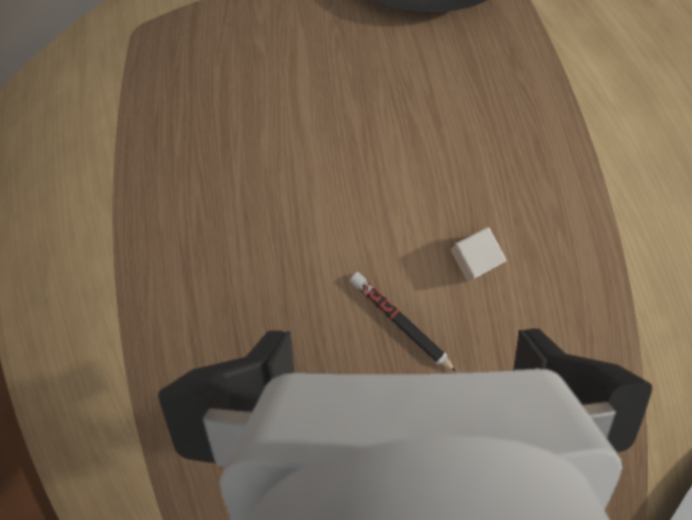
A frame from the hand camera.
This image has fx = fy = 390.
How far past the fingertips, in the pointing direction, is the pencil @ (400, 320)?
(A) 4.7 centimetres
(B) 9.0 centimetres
B
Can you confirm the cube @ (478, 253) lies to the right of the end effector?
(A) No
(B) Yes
B
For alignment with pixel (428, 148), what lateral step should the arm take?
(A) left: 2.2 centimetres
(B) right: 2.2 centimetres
B
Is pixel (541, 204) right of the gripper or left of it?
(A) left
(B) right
B
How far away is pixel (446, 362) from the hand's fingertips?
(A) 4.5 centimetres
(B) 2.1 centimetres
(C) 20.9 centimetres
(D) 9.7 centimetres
D
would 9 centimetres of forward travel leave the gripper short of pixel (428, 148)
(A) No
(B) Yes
B
